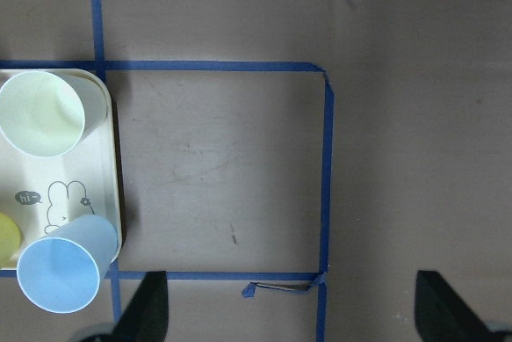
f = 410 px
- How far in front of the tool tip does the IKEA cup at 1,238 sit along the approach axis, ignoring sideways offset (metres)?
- 0.25 metres
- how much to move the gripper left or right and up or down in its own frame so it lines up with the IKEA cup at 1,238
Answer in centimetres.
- left by 29 centimetres and down by 8 centimetres
